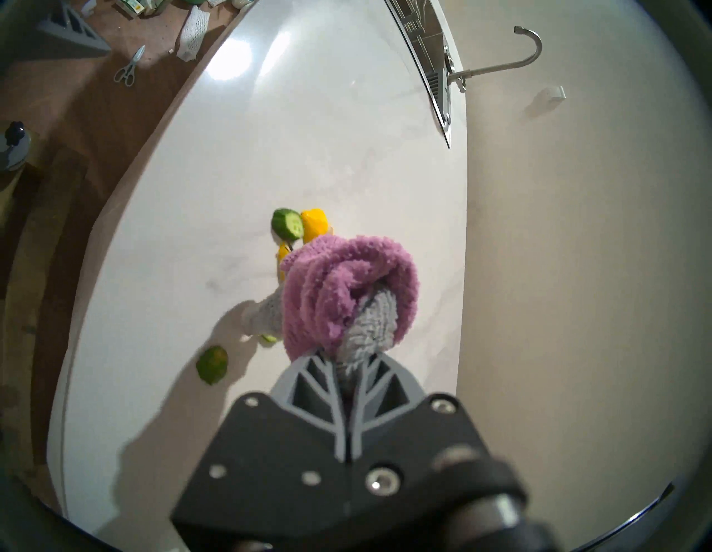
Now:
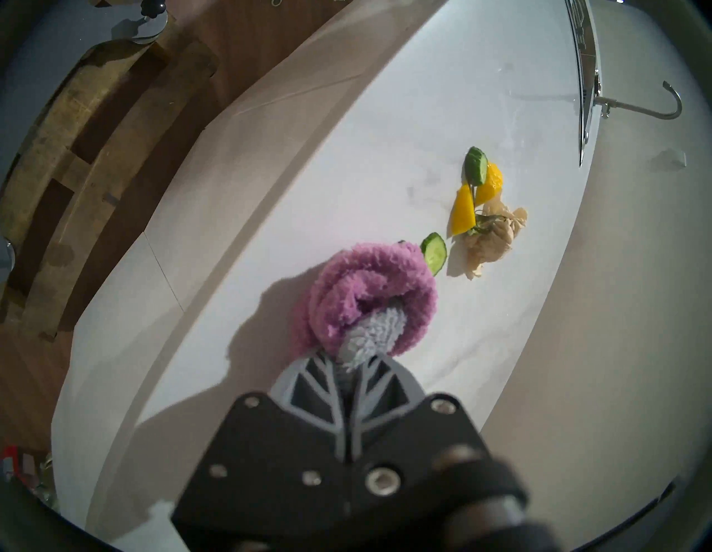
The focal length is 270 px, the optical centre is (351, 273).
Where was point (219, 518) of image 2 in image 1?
on the gripper
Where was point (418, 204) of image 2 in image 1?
[229, 292]
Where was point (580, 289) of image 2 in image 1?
[495, 253]
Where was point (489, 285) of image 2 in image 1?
hidden
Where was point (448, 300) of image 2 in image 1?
hidden
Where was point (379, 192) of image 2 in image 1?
[172, 308]
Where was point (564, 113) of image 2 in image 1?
[405, 114]
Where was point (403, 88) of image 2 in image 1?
[157, 211]
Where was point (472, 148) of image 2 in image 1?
[277, 213]
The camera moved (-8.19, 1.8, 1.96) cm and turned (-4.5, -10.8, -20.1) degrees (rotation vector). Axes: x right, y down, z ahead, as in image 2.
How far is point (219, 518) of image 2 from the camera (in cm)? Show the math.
Same point in image 1: it moves with the camera, so can't triangulate
Depth ~ 4.0 cm
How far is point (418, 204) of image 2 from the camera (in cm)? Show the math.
Same point in image 1: (229, 292)
Lens distortion: small
Corrected for the turn = (229, 292) rotated by (4.5, 10.8, 20.1) degrees = (289, 239)
Parallax in x = 289 - 418 = -129 px
Pixels from centre = 289 - 351 = -62 px
Depth = (focal length * move right - pixels from centre * move ahead) / parallax = (270 * (-8.19) - (-62) * 1.96) / (-129) = (-2211.3 - (-121.52)) / (-129) = -2089.78 / (-129) = 16.2 cm
